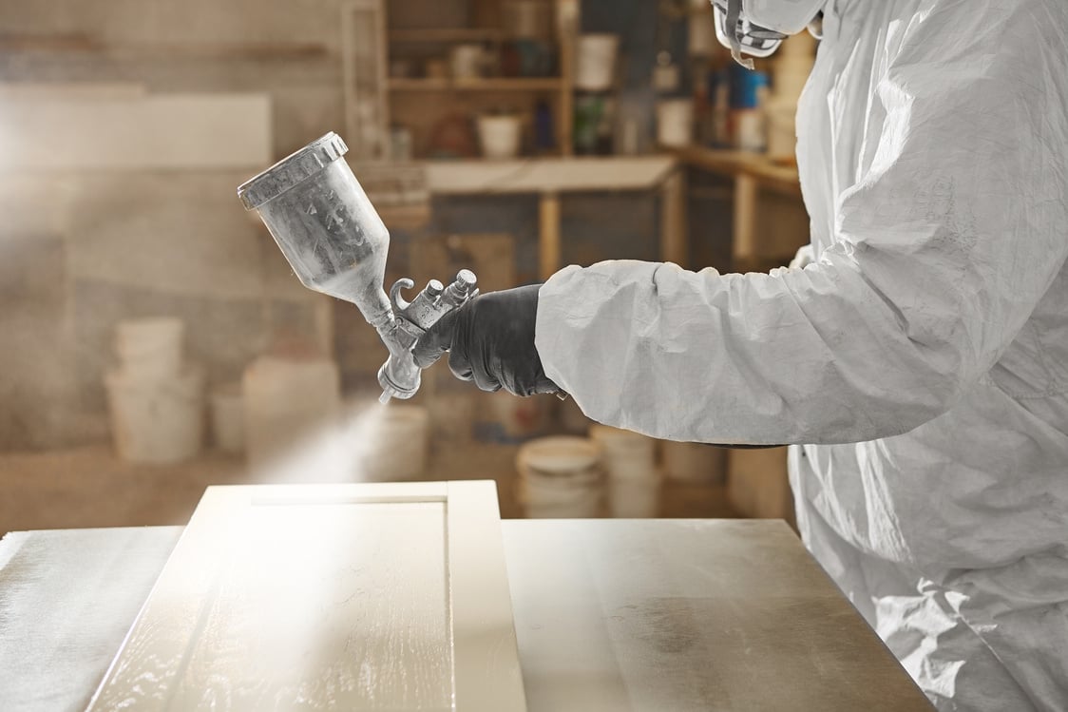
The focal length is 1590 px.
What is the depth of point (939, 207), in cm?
143.0
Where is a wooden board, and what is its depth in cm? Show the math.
Location: (329, 604)
Endpoints: (130, 629), (505, 585)
Size in pixels = sqrt((505 - 130)^2 + (629 - 585)^2) = 378 px
Physical size ≈ 38.5 cm
Distance from the camera = focal length * physical size / size in pixels = 1590 * 38.5 / 378 = 161.9 cm
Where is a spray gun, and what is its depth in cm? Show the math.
Location: (348, 251)
Endpoints: (280, 162), (419, 384)
Size in pixels = sqrt((419 - 280)^2 + (384 - 162)^2) = 262 px
Physical size ≈ 26.2 cm
Distance from the camera = focal length * physical size / size in pixels = 1590 * 26.2 / 262 = 159.0 cm
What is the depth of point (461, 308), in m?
1.624
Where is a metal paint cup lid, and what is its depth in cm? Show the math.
Location: (292, 170)
Endpoints: (241, 201), (342, 140)
Size in pixels = sqrt((342 - 241)^2 + (201 - 140)^2) = 118 px
Physical size ≈ 11.5 cm
Distance from the camera = focal length * physical size / size in pixels = 1590 * 11.5 / 118 = 155.0 cm
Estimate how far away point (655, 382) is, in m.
1.482
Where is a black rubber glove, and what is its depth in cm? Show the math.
Location: (490, 342)
Endpoints: (424, 334), (536, 350)
Size in pixels = sqrt((536 - 424)^2 + (350 - 334)^2) = 113 px
Physical size ≈ 11.4 cm
Distance from the camera = focal length * physical size / size in pixels = 1590 * 11.4 / 113 = 160.4 cm
